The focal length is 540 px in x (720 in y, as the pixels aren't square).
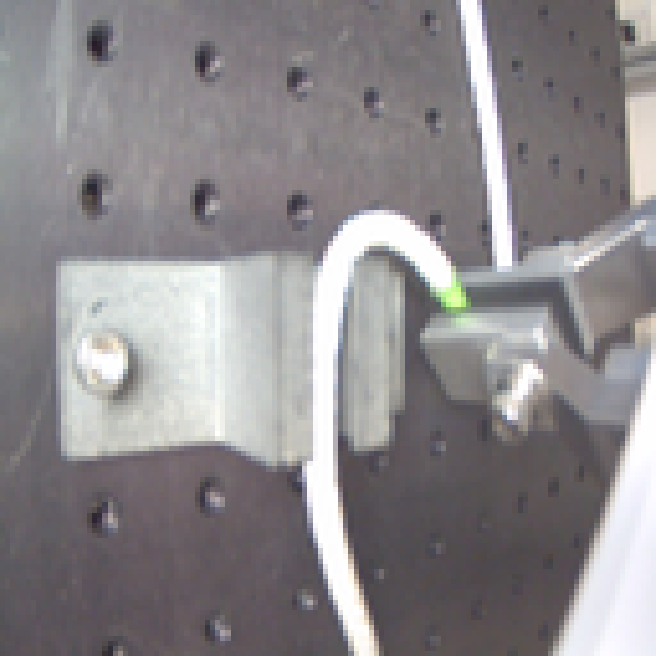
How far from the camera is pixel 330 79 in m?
0.133

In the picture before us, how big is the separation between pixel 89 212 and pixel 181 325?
0.027 meters

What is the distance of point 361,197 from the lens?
139 mm

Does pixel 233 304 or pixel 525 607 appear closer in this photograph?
pixel 233 304

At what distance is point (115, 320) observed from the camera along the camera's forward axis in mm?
99

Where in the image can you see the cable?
[361, 243]

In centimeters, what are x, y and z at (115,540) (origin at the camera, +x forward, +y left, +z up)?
(10.2, 4.5, -3.2)

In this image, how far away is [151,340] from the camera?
0.103 meters

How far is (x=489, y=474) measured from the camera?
0.573 ft

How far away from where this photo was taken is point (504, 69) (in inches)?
7.08

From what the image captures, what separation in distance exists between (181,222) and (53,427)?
4.1 centimetres

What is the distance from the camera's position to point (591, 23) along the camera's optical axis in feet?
0.751

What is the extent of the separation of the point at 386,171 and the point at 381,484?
6.4 cm

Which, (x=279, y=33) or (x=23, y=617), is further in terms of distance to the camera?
(x=279, y=33)

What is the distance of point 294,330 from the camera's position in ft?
0.310

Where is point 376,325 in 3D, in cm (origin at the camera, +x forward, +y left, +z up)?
(10.6, -0.9, 0.1)

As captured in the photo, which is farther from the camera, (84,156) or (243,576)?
(243,576)
